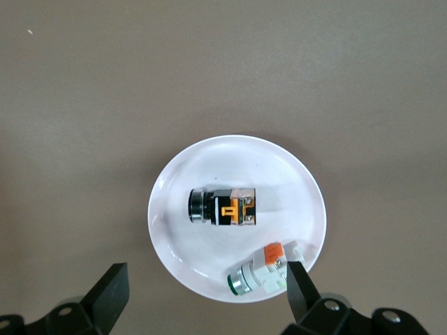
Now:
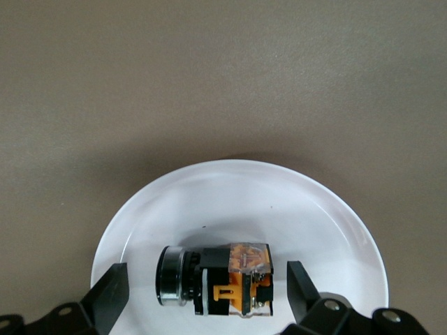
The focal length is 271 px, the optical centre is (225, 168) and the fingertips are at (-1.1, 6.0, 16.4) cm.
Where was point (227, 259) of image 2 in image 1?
[229, 193]
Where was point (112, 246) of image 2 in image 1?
[160, 189]
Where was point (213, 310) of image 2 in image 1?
[221, 222]
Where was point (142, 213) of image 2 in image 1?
[178, 169]
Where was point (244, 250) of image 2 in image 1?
[240, 191]
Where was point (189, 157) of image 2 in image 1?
[206, 135]
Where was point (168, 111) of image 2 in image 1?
[193, 107]
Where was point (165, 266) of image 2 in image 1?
[193, 199]
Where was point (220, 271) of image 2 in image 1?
[225, 198]
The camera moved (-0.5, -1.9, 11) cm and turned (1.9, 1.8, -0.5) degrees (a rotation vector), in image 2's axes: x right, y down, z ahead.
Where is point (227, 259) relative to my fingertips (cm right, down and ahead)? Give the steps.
In image 1: (229, 193)
Lens distortion: small
With the camera's turn undone = (229, 193) rotated by (-1.9, -1.8, 0.5) degrees = (220, 202)
Shift in y = 202 − 259 = -57 px
Pixels from centre = 202 − 168 = 34 px
Depth = (focal length × move down − pixels from centre × move ahead) ÷ shift = (271 × (-1.9) − 34 × 11) ÷ (-57) = (-514.9 − 374) ÷ (-57) = -888.9 ÷ (-57) = 15.6 cm
Right of the camera = (x − centre x) × depth ÷ focal length = (227 − 225) × 15.6 ÷ 271 = 0.1 cm
Down from the camera = (y − centre y) × depth ÷ focal length = (259 − 168) × 15.6 ÷ 271 = 5.2 cm
From the fingertips = (right, down, depth) − fingertips = (0.1, 5.2, 15.6) − (-1.1, 6.0, 16.4) = (1.2, -0.8, -0.8) cm
Would closing now pinch that exact spot? yes
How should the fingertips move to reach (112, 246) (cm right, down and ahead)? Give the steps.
In image 1: (160, 189)
Lens distortion: small
With the camera's turn undone = (160, 189) rotated by (-1.9, -1.8, 0.5) degrees = (150, 198)
Shift in y = 198 − 246 = -48 px
Pixels from centre = 198 − 168 = 30 px
Depth = (focal length × move down − pixels from centre × move ahead) ÷ shift = (271 × (-1.9) − 30 × 11) ÷ (-48) = (-514.9 − 330) ÷ (-48) = -844.9 ÷ (-48) = 17.6 cm
Right of the camera = (x − centre x) × depth ÷ focal length = (112 − 225) × 17.6 ÷ 271 = -7.3 cm
Down from the camera = (y − centre y) × depth ÷ focal length = (246 − 168) × 17.6 ÷ 271 = 5.1 cm
From the fingertips = (right, down, depth) − fingertips = (-7.3, 5.1, 17.6) − (-1.1, 6.0, 16.4) = (-6.2, -0.9, 1.2) cm
Would closing now pinch that exact spot? no
